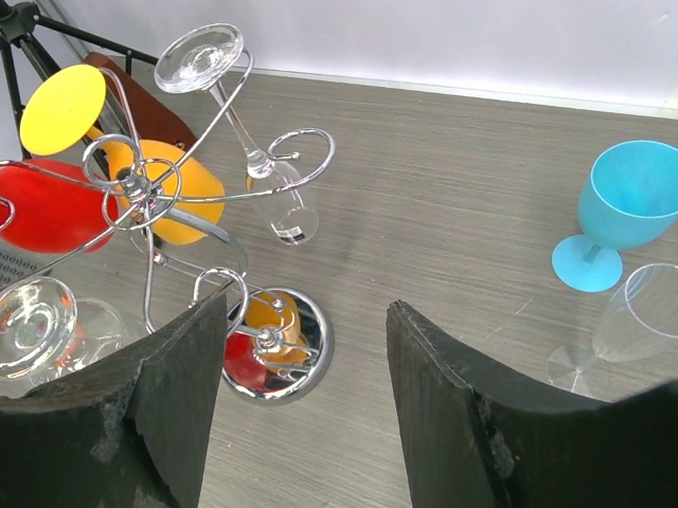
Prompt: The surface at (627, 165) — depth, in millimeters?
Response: Close to 452 millimeters.

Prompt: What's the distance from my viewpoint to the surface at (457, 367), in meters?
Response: Somewhere near 0.089 meters.

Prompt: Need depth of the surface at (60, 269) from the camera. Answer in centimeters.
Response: 67.4 centimeters, roughly.

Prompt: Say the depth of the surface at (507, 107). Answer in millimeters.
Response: Looks like 688 millimeters.

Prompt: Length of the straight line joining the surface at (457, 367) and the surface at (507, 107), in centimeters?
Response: I get 68.2 centimeters.

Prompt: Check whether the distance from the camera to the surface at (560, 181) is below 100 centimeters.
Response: Yes.

